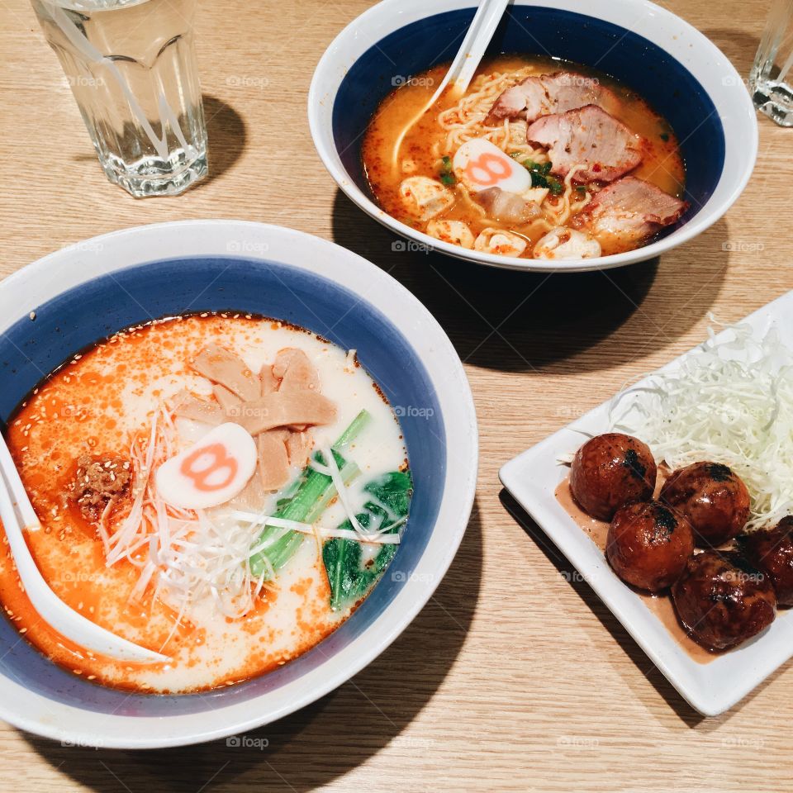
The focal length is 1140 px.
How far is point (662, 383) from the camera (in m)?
0.555
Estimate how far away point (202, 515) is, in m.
0.494
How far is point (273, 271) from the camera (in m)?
0.522
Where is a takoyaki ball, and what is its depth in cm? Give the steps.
Pixel: (723, 600)
Edge pixels: (678, 578), (771, 622)
Apparent size = √((771 - 678)² + (622 - 578)²) = 103 px
Physical size ≈ 4.2 cm
Distance from the camera = focal length × physical size / apparent size = 1140 × 4.2 / 103 = 46.5 cm
